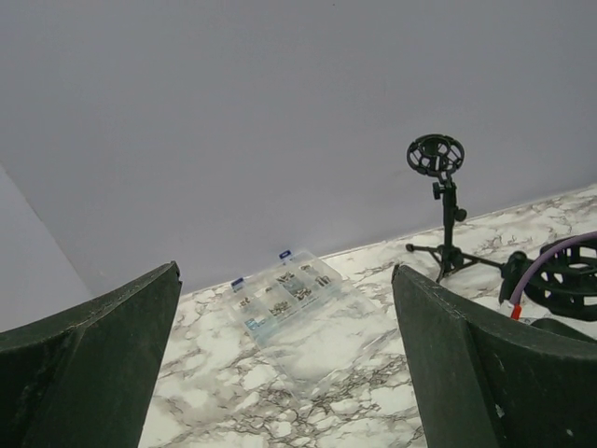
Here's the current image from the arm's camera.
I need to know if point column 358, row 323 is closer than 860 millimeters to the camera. Yes.
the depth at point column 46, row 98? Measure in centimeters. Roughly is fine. Approximately 56 centimeters.
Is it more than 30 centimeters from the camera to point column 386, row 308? Yes.
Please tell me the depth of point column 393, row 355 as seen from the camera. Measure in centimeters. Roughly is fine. Estimated at 57 centimeters.
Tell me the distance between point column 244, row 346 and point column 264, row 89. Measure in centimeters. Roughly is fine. My estimate is 44 centimeters.
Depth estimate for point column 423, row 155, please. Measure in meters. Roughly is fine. I'd estimate 0.63 meters.
